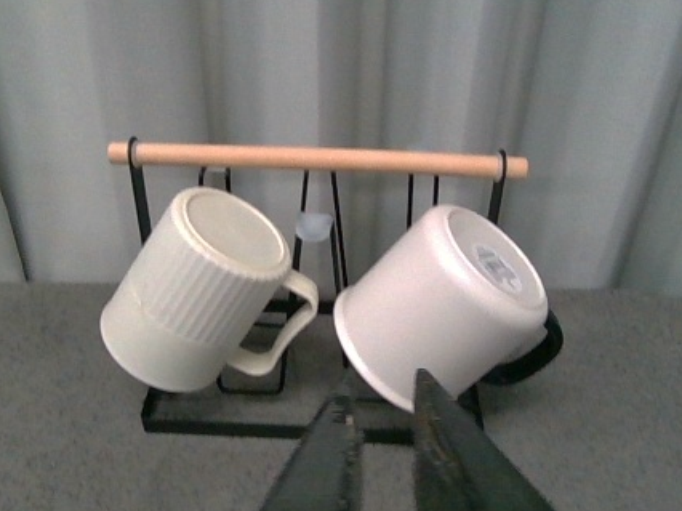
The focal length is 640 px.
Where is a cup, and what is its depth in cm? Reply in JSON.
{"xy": [450, 305], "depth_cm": 32.2}
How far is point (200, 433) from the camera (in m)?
0.42
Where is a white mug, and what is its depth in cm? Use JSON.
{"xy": [212, 265], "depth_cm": 32.6}
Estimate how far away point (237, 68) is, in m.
0.49
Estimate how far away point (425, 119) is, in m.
0.51
